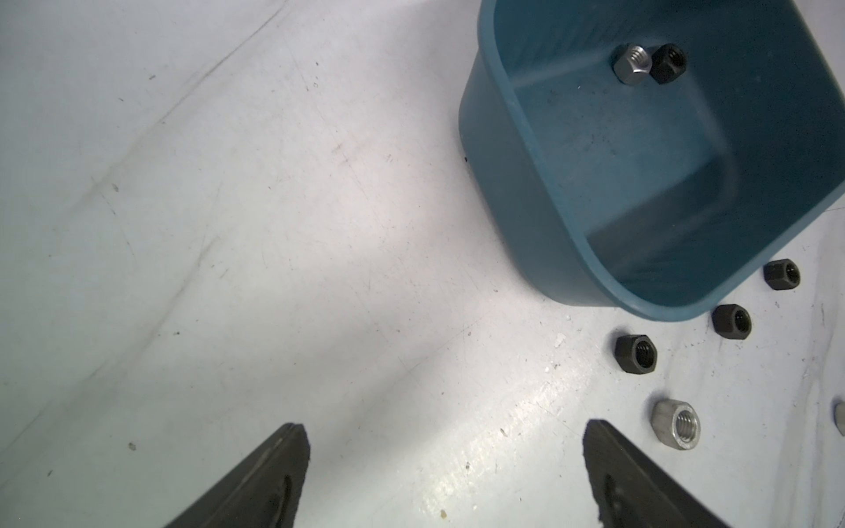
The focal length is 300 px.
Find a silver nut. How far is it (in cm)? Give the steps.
Location: (676, 424)
Endpoints: (651, 424), (699, 424)
Span in the image = 699 - 651 = 48 px
Real span ≈ 3.0 cm
Depth = focal length * real span / span in the image = 300 * 3.0 / 48 = 18.8 cm
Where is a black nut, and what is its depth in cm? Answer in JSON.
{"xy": [732, 320], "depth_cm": 20.6}
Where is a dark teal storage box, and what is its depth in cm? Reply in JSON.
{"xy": [649, 188], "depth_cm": 21.4}
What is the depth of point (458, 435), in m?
0.151
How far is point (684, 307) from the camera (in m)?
0.116
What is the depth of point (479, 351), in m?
0.161
